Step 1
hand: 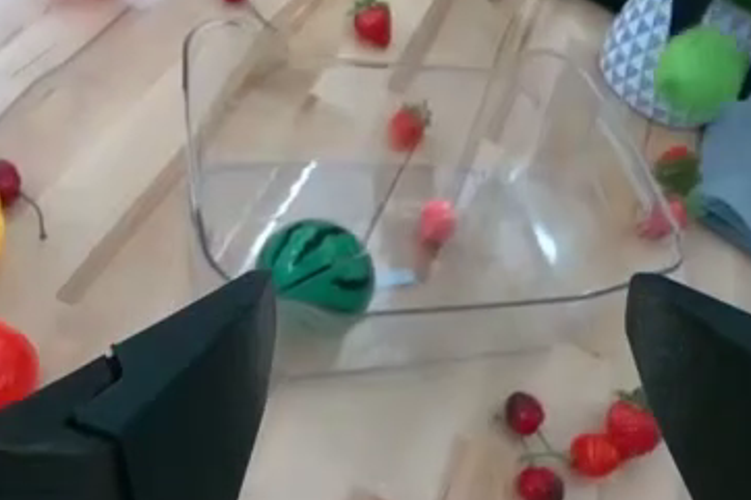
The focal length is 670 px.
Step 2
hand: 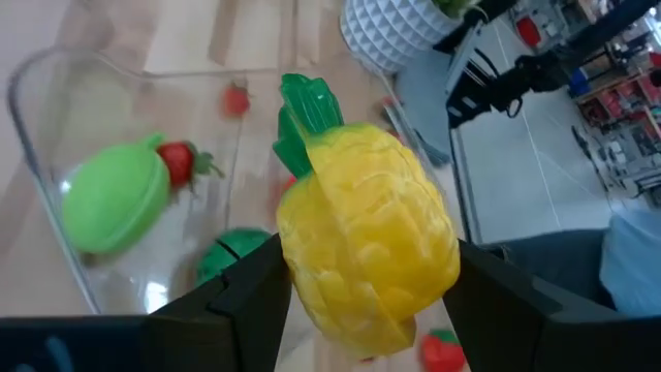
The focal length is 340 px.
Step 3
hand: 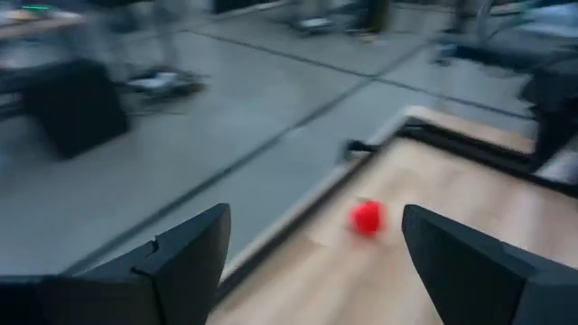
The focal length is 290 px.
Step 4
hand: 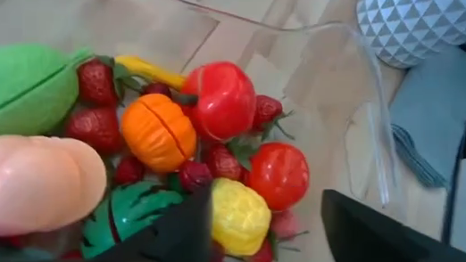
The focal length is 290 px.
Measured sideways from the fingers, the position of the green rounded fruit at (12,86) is thirteen centimetres to the left.
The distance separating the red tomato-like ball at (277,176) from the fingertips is eleven centimetres.
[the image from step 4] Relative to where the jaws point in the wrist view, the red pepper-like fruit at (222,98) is two centimetres up.
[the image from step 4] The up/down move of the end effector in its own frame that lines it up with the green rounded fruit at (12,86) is four centimetres up.
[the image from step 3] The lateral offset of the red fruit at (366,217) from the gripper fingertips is eleven centimetres to the right.
